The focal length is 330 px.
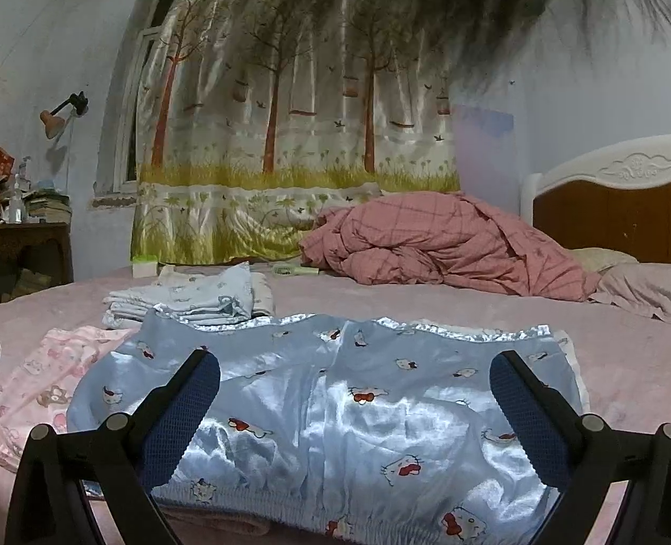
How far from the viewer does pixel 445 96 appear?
1.382 metres

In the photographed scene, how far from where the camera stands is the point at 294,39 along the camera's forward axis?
1.267m

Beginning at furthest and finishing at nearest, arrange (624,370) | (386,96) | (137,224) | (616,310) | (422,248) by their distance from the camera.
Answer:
(386,96) → (137,224) → (422,248) → (616,310) → (624,370)

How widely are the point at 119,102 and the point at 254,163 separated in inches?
37.49

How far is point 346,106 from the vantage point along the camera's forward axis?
1.241 m

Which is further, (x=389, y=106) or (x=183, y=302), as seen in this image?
(x=389, y=106)

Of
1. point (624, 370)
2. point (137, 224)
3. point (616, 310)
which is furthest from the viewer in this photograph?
point (137, 224)

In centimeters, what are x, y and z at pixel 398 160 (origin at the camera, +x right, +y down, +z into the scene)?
(27.9, -50.1, 138.3)

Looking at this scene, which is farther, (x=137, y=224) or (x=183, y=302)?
(x=137, y=224)

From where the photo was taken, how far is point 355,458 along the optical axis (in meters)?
0.199

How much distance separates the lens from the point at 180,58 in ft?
3.671

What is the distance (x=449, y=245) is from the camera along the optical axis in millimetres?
1001

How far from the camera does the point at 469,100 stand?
1.417m

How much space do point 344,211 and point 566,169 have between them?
1067 mm

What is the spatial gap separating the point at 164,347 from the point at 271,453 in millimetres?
298

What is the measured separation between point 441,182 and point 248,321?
3.921 ft

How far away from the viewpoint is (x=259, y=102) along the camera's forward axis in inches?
51.14

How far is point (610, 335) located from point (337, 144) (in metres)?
1.177

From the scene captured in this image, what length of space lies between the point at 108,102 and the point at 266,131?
928mm

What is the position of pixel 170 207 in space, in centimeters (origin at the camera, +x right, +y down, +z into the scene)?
(-67.7, -25.5, 119.0)

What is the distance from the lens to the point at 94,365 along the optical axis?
0.888 feet

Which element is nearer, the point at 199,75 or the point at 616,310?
the point at 616,310

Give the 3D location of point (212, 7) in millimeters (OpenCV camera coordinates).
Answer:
(-599, -1215, 1062)
